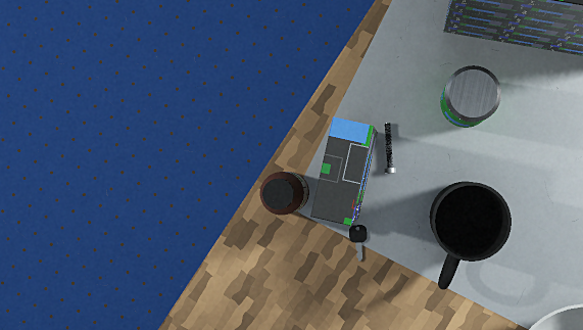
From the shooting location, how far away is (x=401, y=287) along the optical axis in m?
1.16

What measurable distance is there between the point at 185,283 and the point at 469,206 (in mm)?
955

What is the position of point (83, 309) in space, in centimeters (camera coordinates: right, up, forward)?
(-37.8, -26.2, 202.9)

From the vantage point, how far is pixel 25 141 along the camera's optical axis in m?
2.04

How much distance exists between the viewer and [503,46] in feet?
3.78

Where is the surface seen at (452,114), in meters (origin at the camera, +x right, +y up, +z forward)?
(0.153, 0.047, 1.039)

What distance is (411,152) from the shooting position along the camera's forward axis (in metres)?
1.16

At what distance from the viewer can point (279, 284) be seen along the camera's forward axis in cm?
117.4

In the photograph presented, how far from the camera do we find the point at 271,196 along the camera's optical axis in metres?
1.07

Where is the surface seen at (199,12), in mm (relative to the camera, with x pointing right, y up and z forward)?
(-167, 277, 2011)

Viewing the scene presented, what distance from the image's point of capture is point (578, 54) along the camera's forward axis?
1.14 metres

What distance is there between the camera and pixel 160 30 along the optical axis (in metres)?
2.02

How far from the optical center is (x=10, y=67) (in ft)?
6.71
